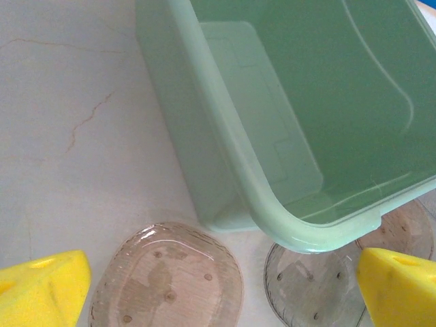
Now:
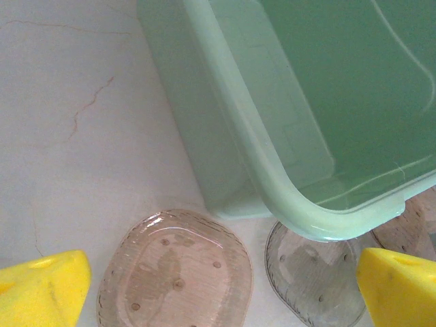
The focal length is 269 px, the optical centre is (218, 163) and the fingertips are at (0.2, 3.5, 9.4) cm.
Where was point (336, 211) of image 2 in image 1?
[318, 225]
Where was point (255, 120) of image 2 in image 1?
[242, 139]
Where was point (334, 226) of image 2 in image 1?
[316, 239]
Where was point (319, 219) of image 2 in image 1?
[302, 233]
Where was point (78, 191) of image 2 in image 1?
[73, 203]
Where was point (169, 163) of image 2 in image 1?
[164, 177]
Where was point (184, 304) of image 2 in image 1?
[175, 317]
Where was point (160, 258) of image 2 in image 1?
[152, 270]
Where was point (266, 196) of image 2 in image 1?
[252, 211]
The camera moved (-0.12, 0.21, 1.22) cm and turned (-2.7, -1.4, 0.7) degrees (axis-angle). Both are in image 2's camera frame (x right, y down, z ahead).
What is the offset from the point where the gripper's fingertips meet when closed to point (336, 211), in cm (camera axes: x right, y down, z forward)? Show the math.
In image 1: (318, 225)
Lens distortion: small, but the parallax is too slight for a reliable depth
Depth by eye ≈ 13.7 cm
Right of the camera = (x - centre x) · depth / focal length = (336 - 218) · 13.7 / 269 = 6.0 cm
Down from the camera = (y - centre y) · depth / focal length = (211 - 163) · 13.7 / 269 = 2.4 cm
From the fingertips = (right, down, depth) - fingertips = (6.0, 2.4, 13.7) - (0.2, 3.5, 9.4) = (5.8, -1.1, 4.3) cm
Between the fingers? no
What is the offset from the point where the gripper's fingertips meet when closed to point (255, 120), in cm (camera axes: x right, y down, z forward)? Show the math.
In image 1: (242, 139)
Lens distortion: small
Corrected for the turn = (242, 139) rotated by (2.7, 1.4, -0.7) degrees = (248, 126)
Shift in x = 248 - 255 = -7 px, too small to triangulate
Depth by eye ≈ 13.5 cm
Right of the camera = (x - centre x) · depth / focal length = (255 - 218) · 13.5 / 269 = 1.9 cm
Down from the camera = (y - centre y) · depth / focal length = (120 - 163) · 13.5 / 269 = -2.2 cm
From the fingertips = (right, down, depth) - fingertips = (1.9, -2.2, 13.5) - (0.2, 3.5, 9.4) = (1.7, -5.7, 4.1) cm
Between the fingers? no
